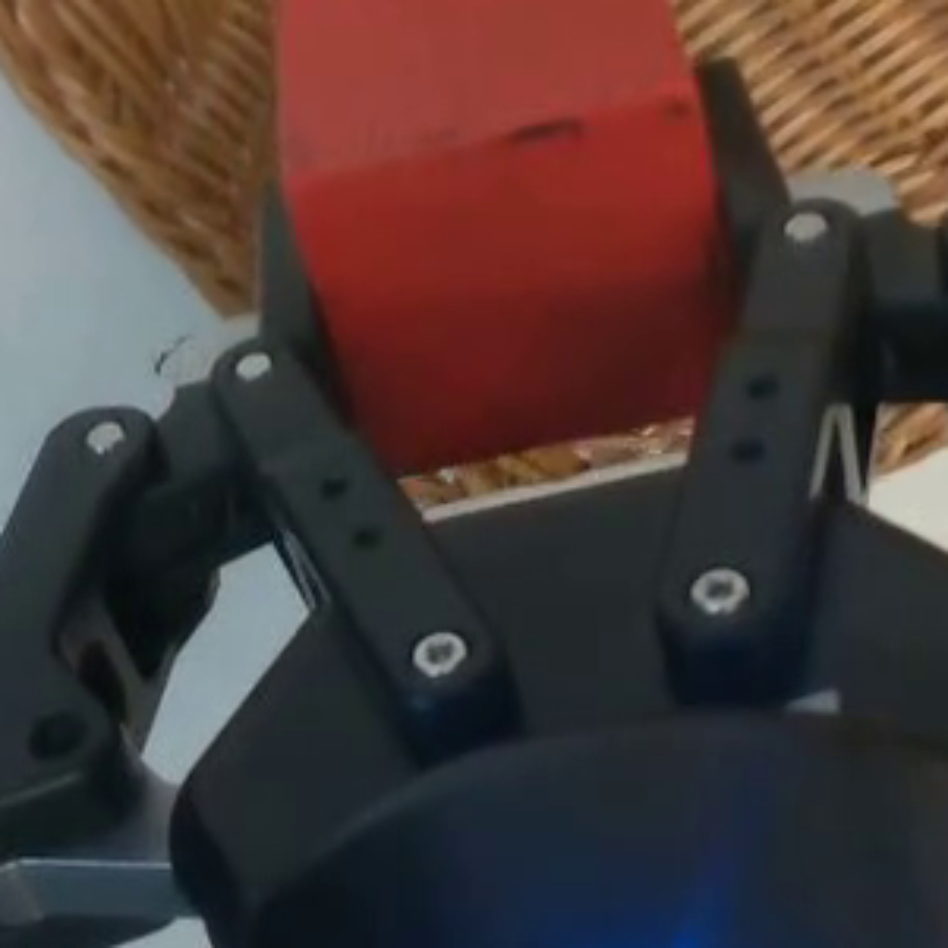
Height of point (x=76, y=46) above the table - 5.7 cm
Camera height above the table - 34.1 cm
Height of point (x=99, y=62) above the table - 5.6 cm
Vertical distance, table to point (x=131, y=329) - 0.0 cm
